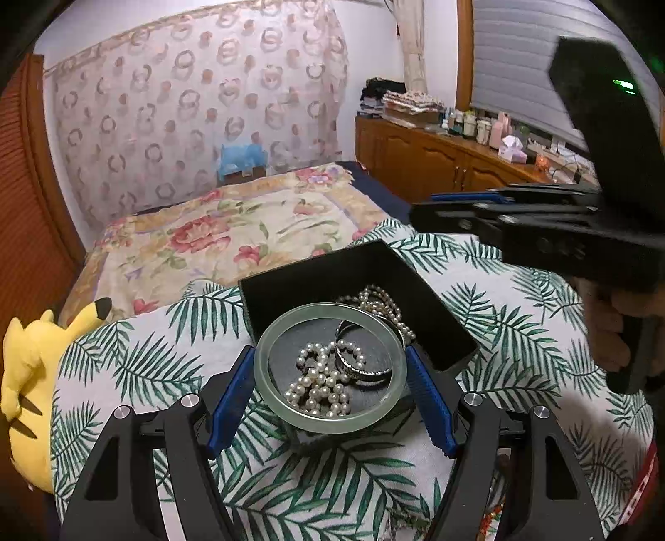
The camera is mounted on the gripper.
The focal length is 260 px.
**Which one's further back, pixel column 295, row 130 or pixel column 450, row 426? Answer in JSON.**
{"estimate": "pixel column 295, row 130"}

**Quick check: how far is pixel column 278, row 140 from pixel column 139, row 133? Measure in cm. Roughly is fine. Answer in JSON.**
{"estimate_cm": 108}

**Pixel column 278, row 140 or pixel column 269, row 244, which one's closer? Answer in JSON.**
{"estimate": "pixel column 269, row 244"}

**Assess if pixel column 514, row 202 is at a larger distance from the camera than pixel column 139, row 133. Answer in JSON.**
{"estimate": false}

